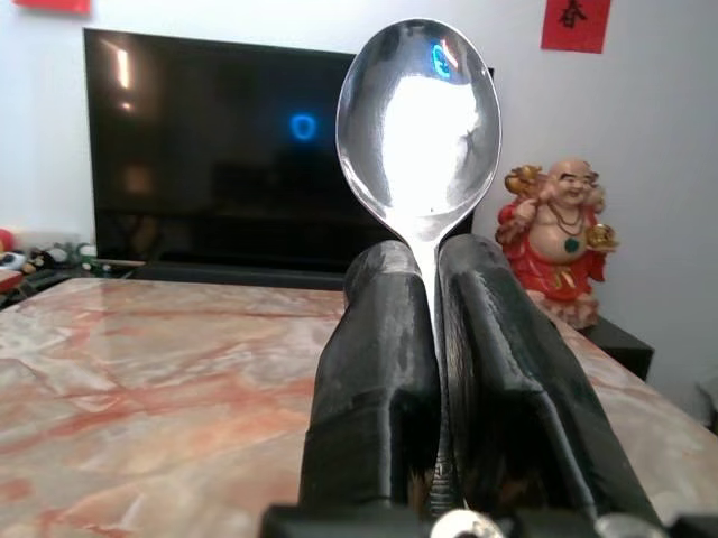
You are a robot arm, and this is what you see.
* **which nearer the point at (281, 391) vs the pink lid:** Not visible.
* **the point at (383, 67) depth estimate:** 11 cm.
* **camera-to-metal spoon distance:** 11 cm.
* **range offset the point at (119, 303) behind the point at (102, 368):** 24 cm.
